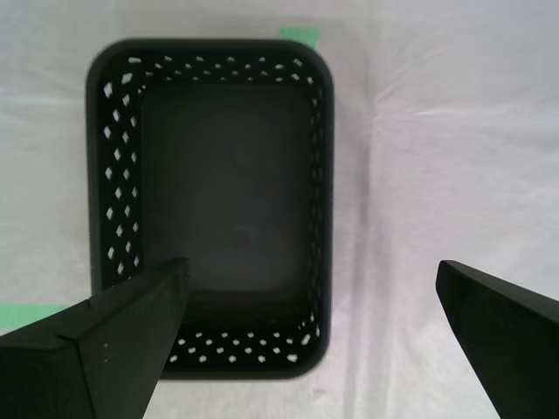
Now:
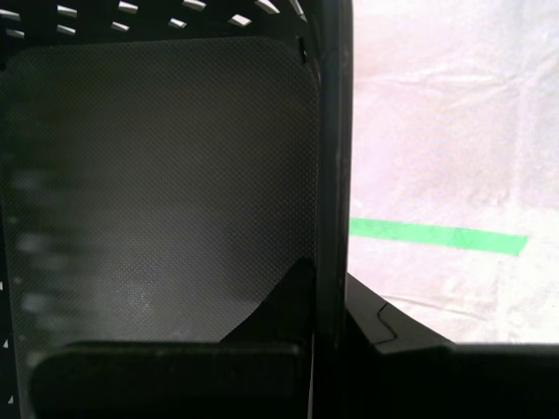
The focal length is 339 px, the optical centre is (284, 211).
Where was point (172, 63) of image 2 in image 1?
out of view
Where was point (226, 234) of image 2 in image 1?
out of view
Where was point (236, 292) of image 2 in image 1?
out of view
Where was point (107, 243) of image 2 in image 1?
out of view
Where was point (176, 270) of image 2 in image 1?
out of view
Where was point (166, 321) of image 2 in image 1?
out of view
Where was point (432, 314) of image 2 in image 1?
out of view
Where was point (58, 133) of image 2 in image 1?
out of view
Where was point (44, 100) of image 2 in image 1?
out of view
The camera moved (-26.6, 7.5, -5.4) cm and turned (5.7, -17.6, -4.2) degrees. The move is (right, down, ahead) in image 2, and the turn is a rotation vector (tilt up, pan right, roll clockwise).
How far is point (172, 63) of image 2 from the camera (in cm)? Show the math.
In image 1: out of view, so can't triangulate
Estimated depth ≈ 14.8 cm
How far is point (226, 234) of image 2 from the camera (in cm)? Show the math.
In image 1: out of view, so can't triangulate
Estimated depth ≈ 14.9 cm
